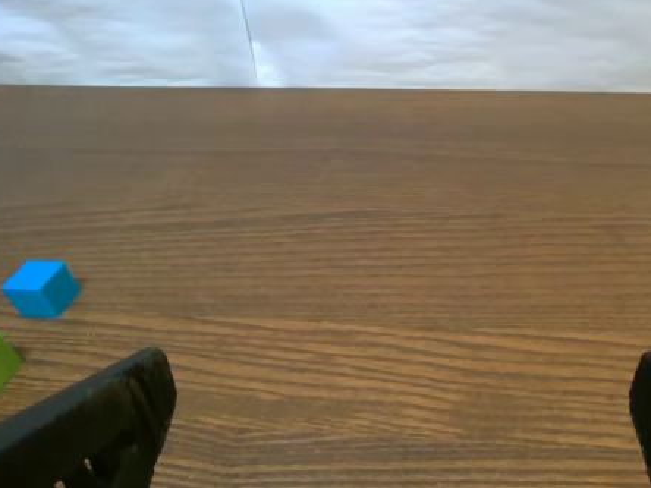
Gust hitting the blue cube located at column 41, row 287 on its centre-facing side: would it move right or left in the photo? left
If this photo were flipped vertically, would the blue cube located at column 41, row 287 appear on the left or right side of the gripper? left
